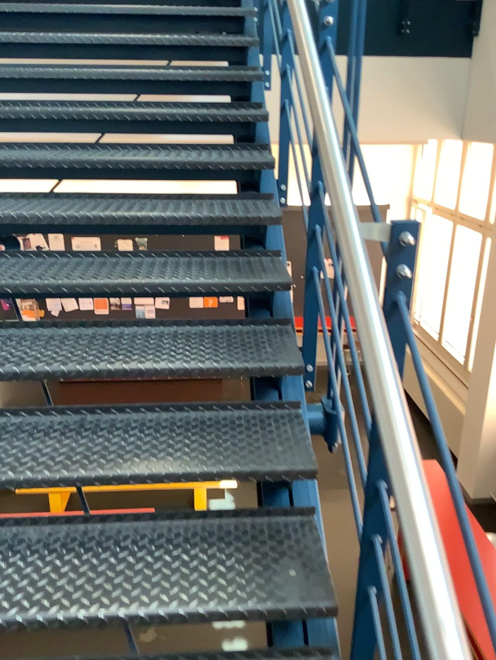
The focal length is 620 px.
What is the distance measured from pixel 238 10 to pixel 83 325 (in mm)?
2328

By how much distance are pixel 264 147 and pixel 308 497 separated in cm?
160

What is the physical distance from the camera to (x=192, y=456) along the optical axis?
1.65 meters

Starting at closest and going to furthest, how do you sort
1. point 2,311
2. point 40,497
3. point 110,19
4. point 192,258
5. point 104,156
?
1. point 40,497
2. point 2,311
3. point 192,258
4. point 104,156
5. point 110,19

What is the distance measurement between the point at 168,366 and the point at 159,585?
61cm

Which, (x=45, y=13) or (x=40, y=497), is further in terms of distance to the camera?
(x=45, y=13)

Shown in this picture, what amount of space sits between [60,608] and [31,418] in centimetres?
61

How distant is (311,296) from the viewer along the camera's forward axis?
1882mm

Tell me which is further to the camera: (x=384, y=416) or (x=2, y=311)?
(x=2, y=311)

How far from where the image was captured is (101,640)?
4.44 feet

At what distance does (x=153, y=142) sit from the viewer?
269 cm

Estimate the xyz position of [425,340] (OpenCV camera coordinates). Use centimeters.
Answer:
(33, 2, 115)

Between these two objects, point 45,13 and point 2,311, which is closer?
point 2,311

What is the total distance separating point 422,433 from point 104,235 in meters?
1.58

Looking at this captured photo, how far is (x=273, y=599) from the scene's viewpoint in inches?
54.8

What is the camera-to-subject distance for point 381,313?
1.17 meters

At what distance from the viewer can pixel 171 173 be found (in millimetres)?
2548

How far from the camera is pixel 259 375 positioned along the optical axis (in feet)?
6.24

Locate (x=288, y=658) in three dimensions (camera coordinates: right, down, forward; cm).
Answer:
(9, 75, 141)

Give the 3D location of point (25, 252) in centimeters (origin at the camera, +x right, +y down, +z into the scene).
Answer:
(-78, -27, 217)

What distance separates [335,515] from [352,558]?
11cm

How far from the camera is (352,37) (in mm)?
1633

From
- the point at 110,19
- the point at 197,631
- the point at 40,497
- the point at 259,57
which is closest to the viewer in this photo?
the point at 197,631
